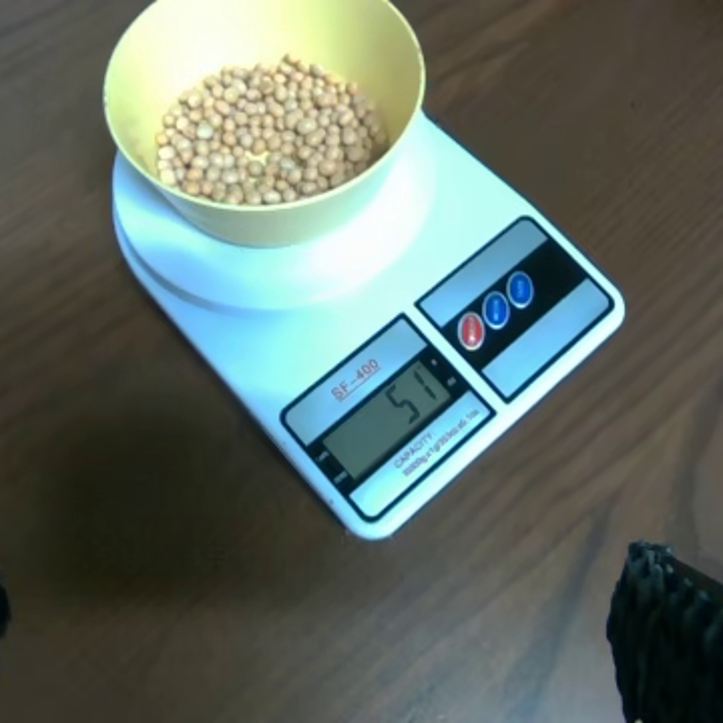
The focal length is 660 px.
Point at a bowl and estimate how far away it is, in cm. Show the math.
Pixel: (193, 37)
Edge pixels: (107, 123), (410, 123)
Size in the image = 410 − 107 = 303 px
True size ≈ 11.3 cm
Distance from the camera = focal length × true size / size in the image = 660 × 11.3 / 303 = 24.6 cm
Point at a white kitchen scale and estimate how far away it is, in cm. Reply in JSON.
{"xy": [390, 334], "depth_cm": 26.5}
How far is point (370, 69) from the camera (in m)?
0.270
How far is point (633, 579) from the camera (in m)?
0.092
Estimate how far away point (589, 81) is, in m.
0.340
